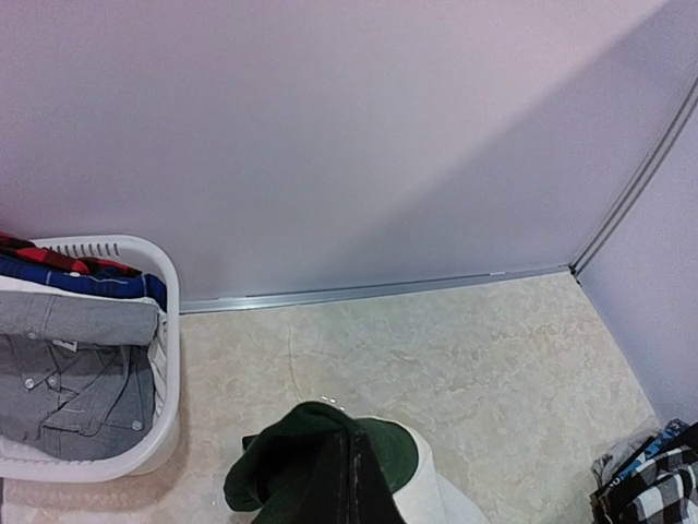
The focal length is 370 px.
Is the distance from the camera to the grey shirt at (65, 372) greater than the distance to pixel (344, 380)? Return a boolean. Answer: False
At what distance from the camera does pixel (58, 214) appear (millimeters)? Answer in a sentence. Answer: The camera sees pixel (58, 214) at a depth of 359 millimeters.
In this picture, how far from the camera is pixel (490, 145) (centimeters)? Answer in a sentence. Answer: Pixel (490, 145) has a depth from the camera of 47.3 centimeters.
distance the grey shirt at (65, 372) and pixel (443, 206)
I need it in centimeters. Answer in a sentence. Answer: The segment joining the grey shirt at (65, 372) and pixel (443, 206) has a length of 55.9 centimeters.
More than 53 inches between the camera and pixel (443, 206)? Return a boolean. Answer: False
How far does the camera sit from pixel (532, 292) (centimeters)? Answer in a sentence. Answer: From the viewpoint of this photo, pixel (532, 292) is 70.7 centimeters away.
